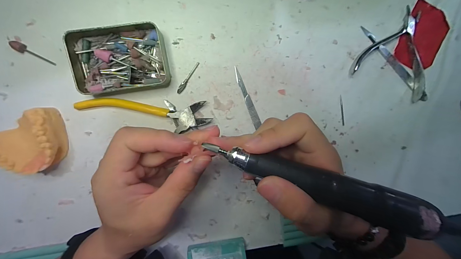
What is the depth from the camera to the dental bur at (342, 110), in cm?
27.1
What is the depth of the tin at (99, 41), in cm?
22.4
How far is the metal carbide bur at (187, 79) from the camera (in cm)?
24.5
